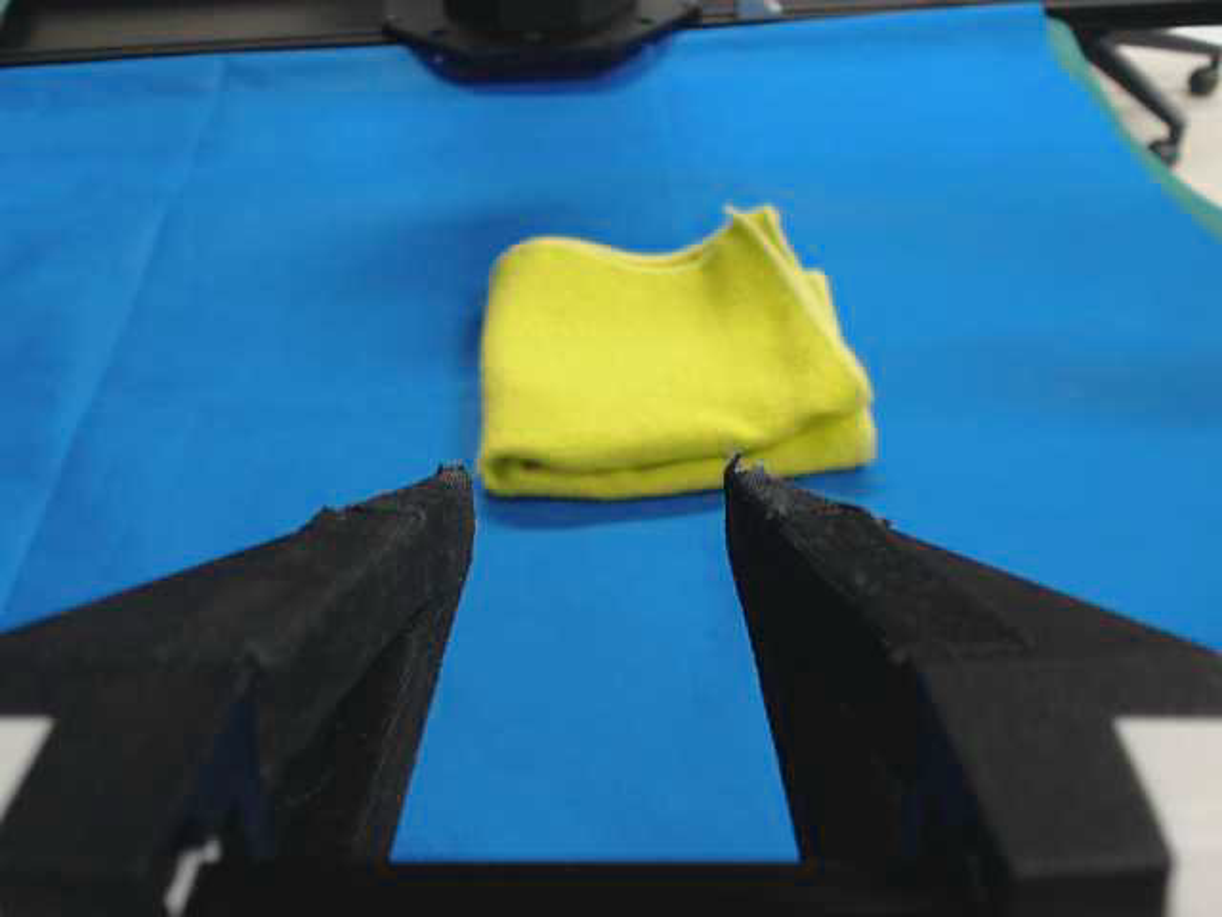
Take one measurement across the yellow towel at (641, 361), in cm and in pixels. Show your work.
Actual span ≈ 14.0 cm
Endpoints: (481, 385), (840, 333)
Span in pixels = √((840 - 481)² + (385 - 333)²) = 363 px
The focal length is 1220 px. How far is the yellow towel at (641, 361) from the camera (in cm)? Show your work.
Distance = focal length · actual span / span in pixels = 1220 · 14.0 / 363 = 47.1 cm
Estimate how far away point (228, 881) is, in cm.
8.6
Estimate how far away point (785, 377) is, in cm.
45.9
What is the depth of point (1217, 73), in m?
2.223
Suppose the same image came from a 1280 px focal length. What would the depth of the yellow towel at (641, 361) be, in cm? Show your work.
Distance = focal length · actual span / span in pixels = 1280 · 14.0 / 363 = 49.4 cm
